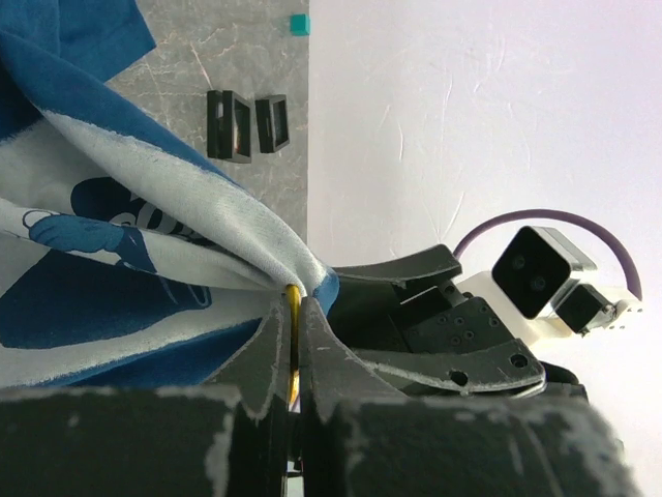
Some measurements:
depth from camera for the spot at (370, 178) 0.818 meters
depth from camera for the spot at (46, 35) 0.241 meters
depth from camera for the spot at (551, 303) 0.252 meters
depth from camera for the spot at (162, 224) 0.177 meters
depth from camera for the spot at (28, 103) 0.213 meters
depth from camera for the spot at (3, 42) 0.193 meters
